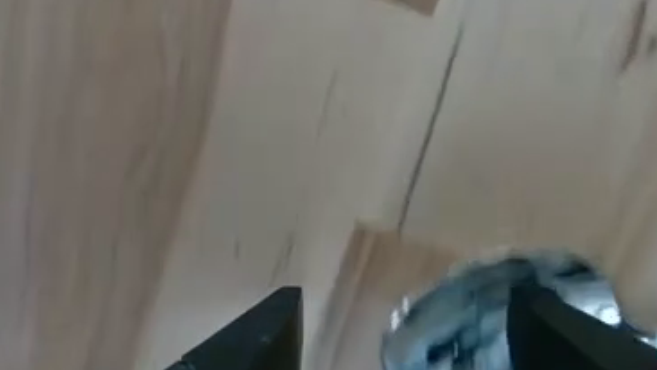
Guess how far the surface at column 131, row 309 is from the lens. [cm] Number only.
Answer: 11.6
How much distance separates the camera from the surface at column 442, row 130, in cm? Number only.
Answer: 10.9
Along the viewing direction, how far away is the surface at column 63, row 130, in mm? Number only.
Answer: 107
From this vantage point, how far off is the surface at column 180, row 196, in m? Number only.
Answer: 0.111
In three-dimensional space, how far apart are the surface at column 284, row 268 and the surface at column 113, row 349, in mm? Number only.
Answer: 39
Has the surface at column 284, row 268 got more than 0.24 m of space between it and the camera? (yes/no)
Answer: No.
